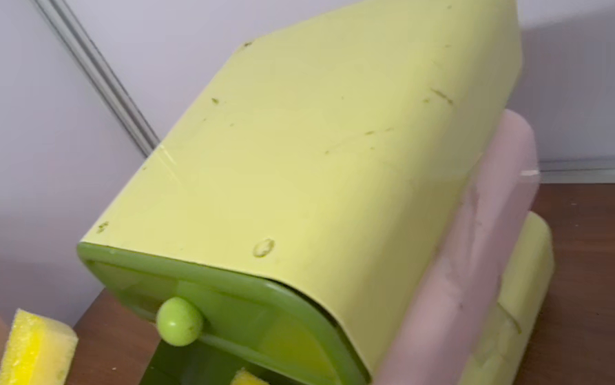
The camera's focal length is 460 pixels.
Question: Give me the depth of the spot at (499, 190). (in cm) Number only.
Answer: 27

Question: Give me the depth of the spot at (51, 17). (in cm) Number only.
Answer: 64

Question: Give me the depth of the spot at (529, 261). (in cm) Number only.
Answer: 33

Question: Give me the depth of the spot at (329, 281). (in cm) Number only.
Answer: 18

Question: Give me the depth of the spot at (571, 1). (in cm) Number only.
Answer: 40

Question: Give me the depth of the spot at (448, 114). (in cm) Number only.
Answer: 23

